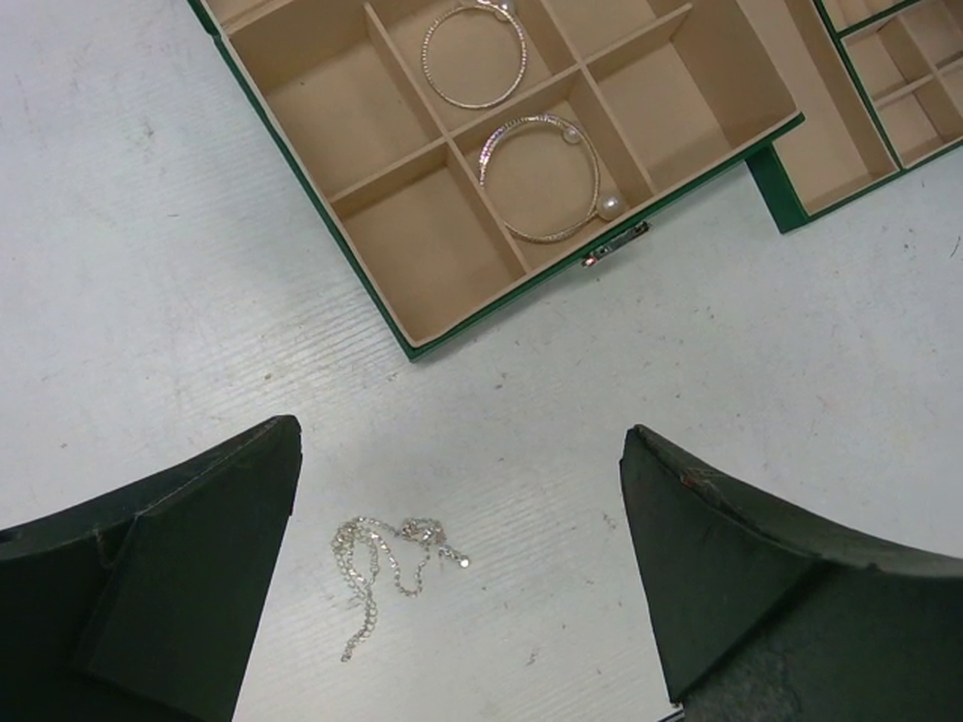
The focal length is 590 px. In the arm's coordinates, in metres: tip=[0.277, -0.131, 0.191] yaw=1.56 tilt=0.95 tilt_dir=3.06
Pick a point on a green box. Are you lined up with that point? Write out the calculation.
Green box: pixel (429, 239)
Spot straight below the gripper: (438, 417)
Gap right in the picture ≈ -0.007 m
Gap up in the picture ≈ 0.096 m
Picture right, in the arm's axes = (cos(yaw), sin(yaw)) = (cos(1.56), sin(1.56)) = (0.011, 1.000)
Picture up, in the arm's axes = (-sin(yaw), cos(yaw)) = (-1.000, 0.011)
Move = gap right · picture right + gap up · picture up = -0.007 · (0.011, 1.000) + 0.096 · (-1.000, 0.011) = (-0.096, -0.006) m
New position = tip + move = (0.277, -0.131) + (-0.096, -0.006) = (0.181, -0.137) m
Distance to move = √((-0.096)² + (-0.006)²) = 0.096 m
Lined up (within 0.02 m)? 0.096 ≥ 0.02, so no
